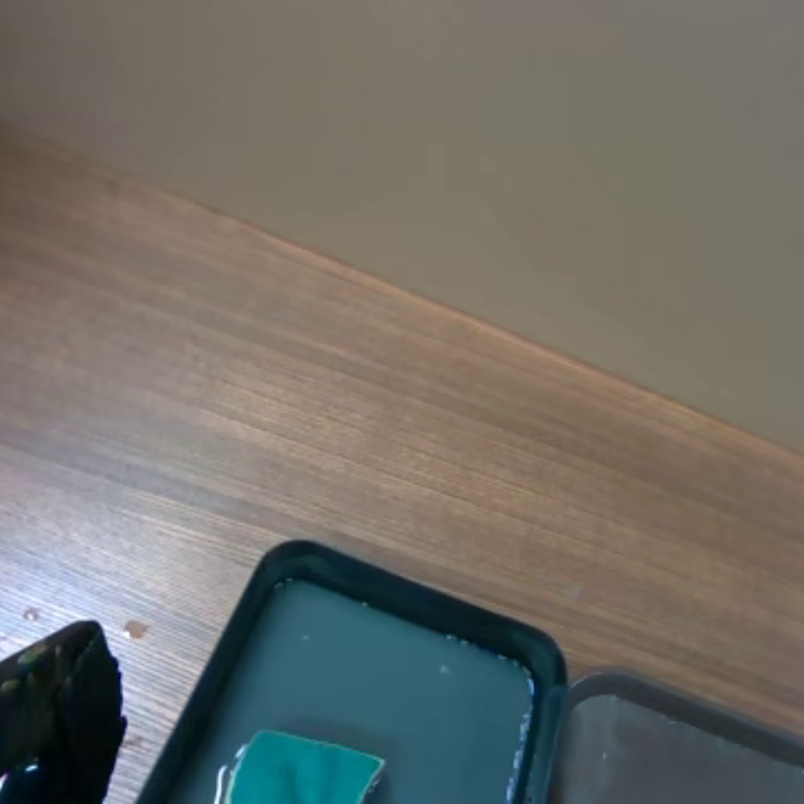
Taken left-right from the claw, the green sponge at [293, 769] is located 0.091 meters left.
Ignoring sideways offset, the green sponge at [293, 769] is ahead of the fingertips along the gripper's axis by 0.167 meters.
